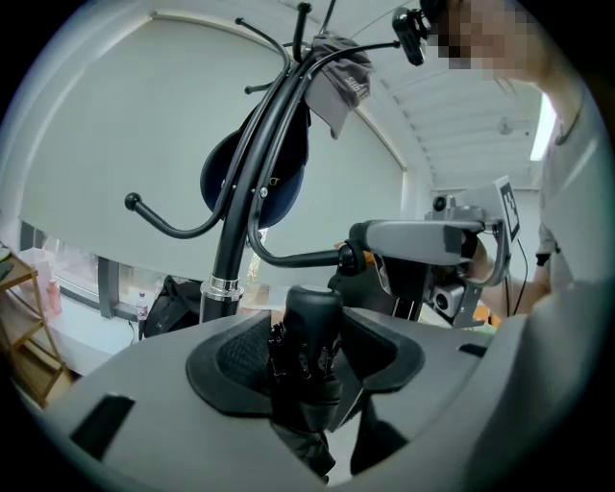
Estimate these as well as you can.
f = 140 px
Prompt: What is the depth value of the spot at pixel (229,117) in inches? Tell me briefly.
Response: Approximately 23.5 inches.

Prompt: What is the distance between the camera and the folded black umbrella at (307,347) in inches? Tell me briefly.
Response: About 3.0 inches.

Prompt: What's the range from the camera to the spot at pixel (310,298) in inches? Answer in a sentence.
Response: The depth is 3.2 inches.

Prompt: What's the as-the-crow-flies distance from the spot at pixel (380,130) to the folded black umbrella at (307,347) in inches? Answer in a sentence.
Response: I get 81.9 inches.

